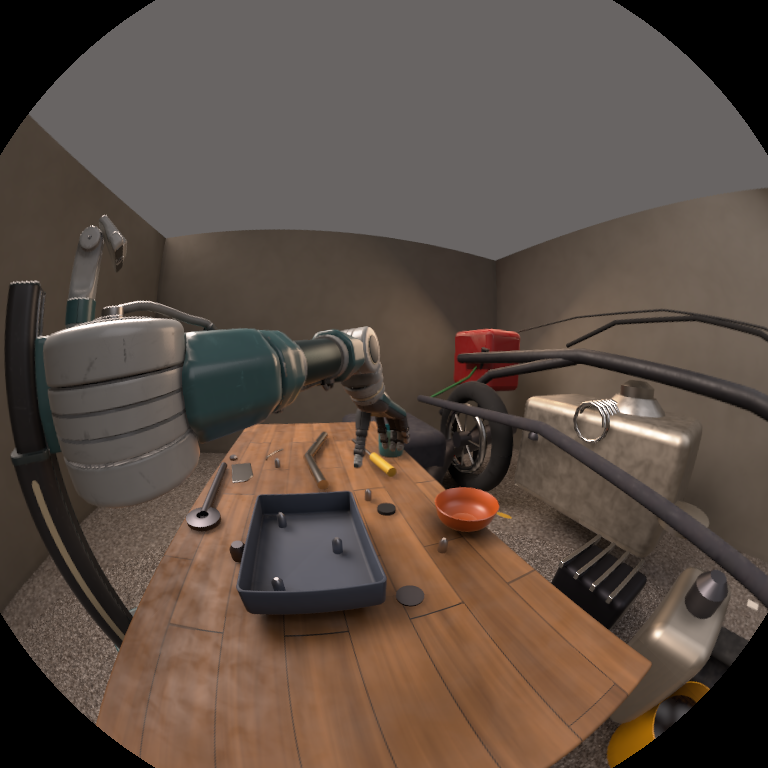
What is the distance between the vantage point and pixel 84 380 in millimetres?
63

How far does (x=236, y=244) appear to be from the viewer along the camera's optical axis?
2.273 meters

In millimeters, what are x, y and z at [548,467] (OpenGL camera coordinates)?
(875, -444, -1202)

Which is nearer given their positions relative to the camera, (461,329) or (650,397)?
(650,397)

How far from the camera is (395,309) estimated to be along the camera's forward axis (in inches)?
112.27

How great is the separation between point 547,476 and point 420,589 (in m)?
1.234

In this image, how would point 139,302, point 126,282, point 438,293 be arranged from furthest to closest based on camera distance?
point 438,293 > point 126,282 > point 139,302

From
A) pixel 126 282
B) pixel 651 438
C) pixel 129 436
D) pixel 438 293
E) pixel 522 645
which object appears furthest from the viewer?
pixel 438 293

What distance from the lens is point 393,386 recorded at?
9.677 ft

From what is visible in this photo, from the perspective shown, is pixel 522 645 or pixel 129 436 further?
pixel 522 645

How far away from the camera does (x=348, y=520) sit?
45.2cm

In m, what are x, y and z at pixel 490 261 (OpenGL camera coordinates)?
(1.414, 1.626, -3.133)

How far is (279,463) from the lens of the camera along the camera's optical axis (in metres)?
0.707

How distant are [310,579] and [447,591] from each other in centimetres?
19.5

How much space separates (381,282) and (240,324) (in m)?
1.548

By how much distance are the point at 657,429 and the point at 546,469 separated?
0.661 m

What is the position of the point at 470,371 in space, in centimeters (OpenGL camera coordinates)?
(78.7, 11.4, -236.4)

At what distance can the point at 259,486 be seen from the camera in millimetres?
587

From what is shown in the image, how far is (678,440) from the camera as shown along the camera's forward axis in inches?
21.25

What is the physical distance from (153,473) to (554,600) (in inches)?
18.43

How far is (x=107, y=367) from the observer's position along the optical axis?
0.234 feet

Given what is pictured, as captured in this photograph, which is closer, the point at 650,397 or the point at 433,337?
the point at 650,397

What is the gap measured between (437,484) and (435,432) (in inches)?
46.69
